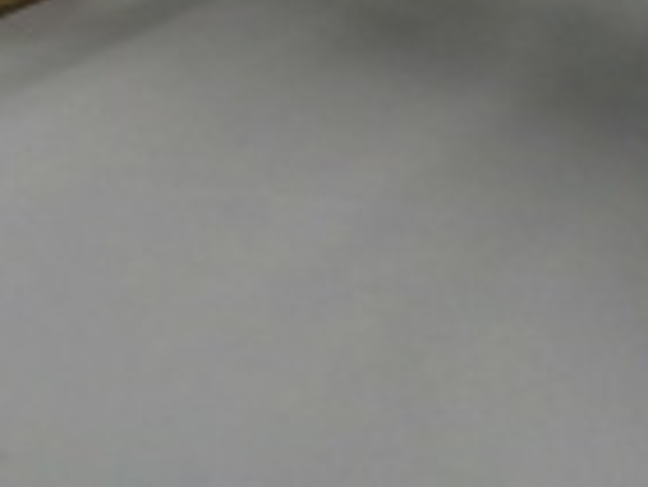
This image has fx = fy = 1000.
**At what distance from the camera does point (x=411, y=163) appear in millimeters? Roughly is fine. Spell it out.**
two hundred fifty-nine millimetres

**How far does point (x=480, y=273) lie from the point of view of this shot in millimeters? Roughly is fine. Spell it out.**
two hundred thirty-one millimetres

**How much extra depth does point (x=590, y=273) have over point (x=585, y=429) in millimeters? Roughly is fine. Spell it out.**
forty millimetres

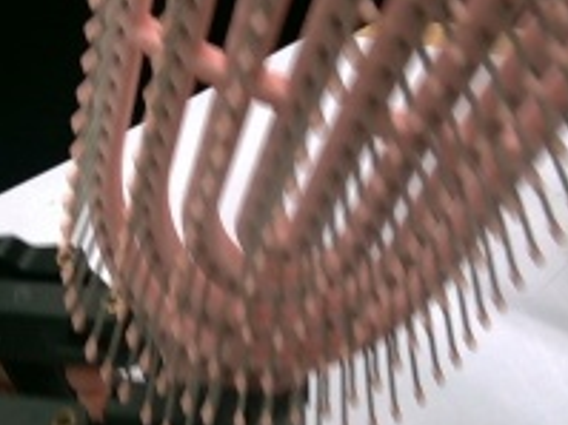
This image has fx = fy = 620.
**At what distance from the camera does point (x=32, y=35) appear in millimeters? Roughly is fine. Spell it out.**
one thousand forty-two millimetres

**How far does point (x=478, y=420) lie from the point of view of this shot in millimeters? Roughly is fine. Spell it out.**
two hundred thirty millimetres

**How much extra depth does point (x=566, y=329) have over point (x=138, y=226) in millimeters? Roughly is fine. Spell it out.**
one hundred forty-five millimetres

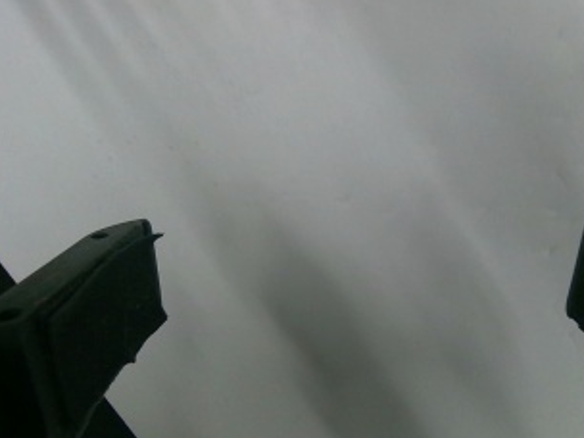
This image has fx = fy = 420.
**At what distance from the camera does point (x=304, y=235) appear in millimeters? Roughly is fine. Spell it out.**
one hundred thirty millimetres

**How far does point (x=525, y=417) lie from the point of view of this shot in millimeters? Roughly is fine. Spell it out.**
one hundred twenty-seven millimetres

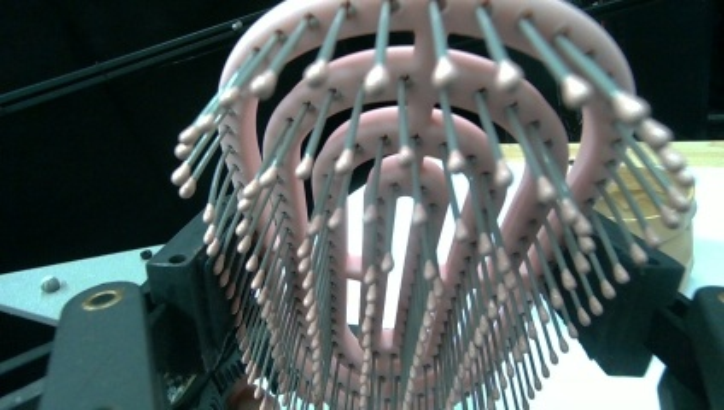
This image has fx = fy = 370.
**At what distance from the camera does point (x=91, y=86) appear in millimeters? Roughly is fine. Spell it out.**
eight hundred thirteen millimetres

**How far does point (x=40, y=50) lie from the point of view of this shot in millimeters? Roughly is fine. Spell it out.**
seven hundred sixty-two millimetres

